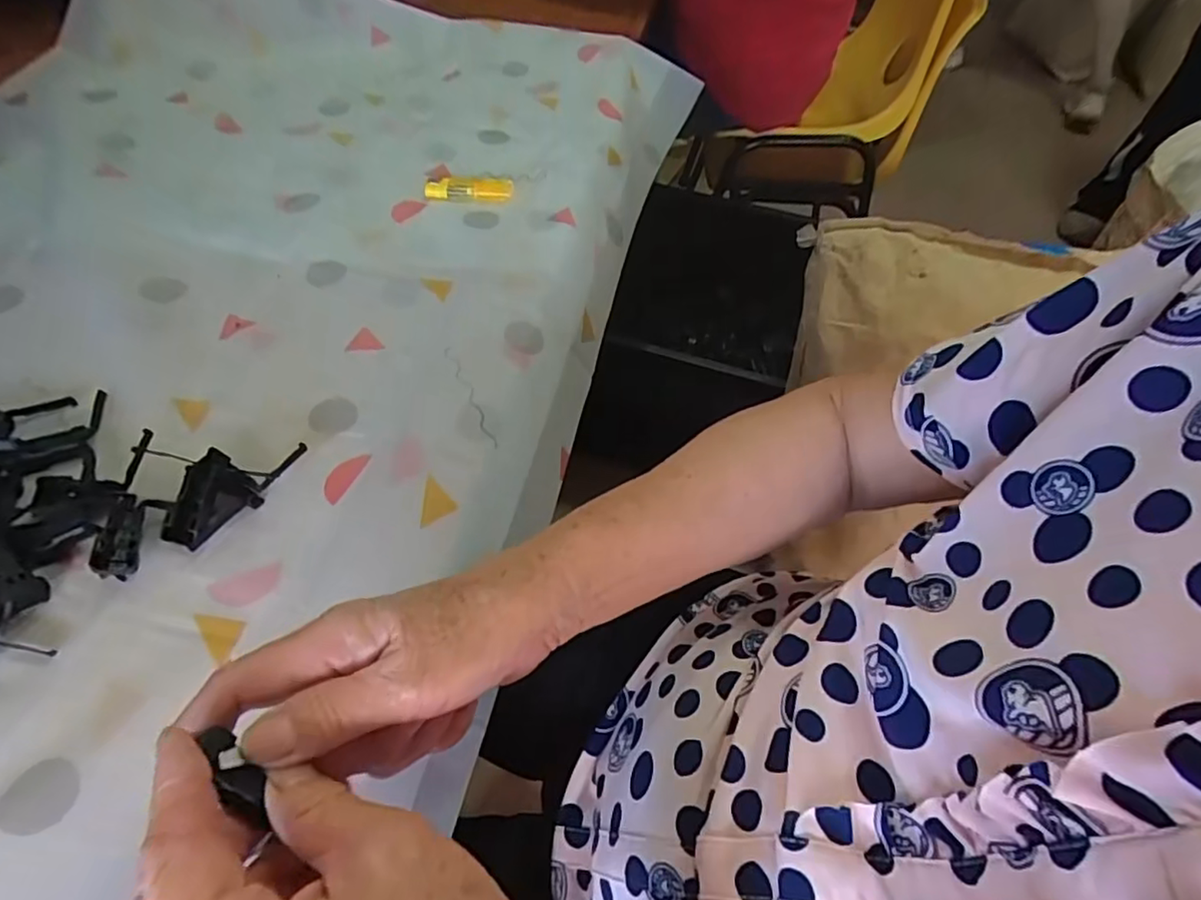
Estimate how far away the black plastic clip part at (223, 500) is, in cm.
37.3
